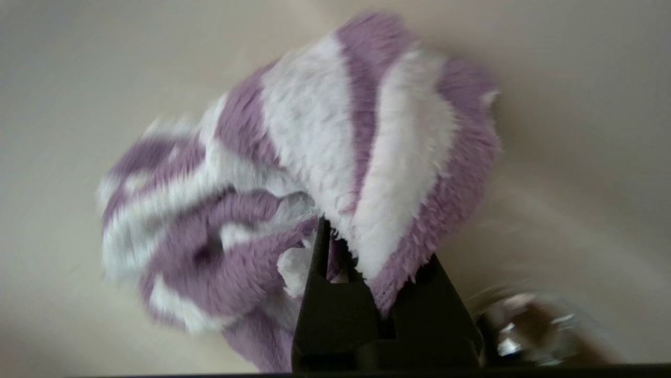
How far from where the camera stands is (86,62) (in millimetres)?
194

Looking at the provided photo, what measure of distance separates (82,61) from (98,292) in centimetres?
13.5

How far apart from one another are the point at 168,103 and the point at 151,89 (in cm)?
1.3

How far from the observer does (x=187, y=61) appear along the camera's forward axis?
0.665 feet

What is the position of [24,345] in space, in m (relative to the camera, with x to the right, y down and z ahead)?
(-0.175, 0.086, 0.187)

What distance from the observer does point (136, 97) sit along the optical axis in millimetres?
204

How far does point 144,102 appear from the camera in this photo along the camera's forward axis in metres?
0.205

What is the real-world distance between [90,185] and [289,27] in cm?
15.2

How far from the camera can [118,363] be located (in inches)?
7.44

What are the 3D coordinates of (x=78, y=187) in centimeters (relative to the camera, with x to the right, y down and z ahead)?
(-15.6, -0.2, 20.1)

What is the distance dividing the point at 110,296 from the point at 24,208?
7.1 cm

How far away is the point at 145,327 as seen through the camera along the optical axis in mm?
195

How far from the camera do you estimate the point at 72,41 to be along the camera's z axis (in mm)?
189

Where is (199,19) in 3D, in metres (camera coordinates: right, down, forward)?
(-0.081, -0.100, 0.197)

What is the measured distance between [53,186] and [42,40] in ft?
0.268

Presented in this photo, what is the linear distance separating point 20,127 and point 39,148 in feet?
0.045

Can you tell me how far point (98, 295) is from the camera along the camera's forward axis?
196mm

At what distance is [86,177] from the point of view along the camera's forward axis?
202 millimetres
